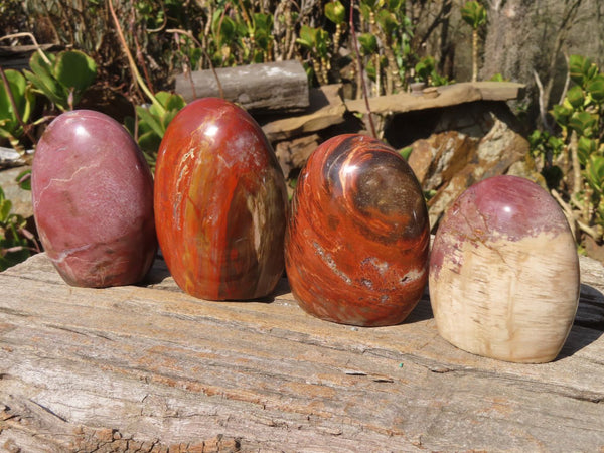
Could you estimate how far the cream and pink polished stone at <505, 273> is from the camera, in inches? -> ~19.2 in
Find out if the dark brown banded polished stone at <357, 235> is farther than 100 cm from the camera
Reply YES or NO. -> NO
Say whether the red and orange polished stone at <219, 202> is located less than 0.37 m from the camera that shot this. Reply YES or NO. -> NO
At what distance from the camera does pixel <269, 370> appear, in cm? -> ~50.4 cm
